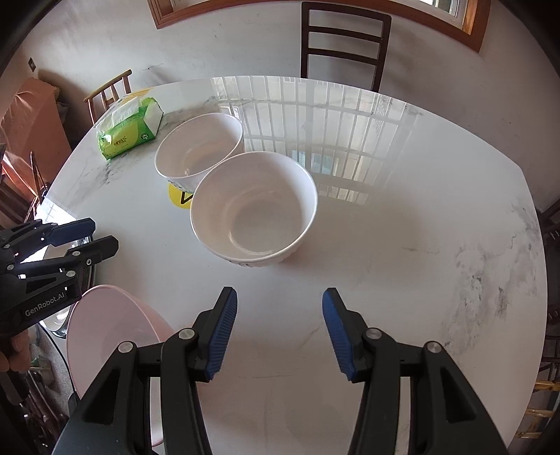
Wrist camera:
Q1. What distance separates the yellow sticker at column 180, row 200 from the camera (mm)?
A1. Maybe 269 mm.

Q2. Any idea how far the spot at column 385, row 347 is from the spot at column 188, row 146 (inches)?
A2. Estimated: 12.1 in.

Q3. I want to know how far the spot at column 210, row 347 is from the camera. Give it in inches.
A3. About 2.8 in.

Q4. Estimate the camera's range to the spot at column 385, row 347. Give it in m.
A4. 0.067 m.

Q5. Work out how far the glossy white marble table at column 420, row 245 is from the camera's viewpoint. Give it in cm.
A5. Somewhere near 21.9 cm.

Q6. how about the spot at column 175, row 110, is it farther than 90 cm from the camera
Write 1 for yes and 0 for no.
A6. 0

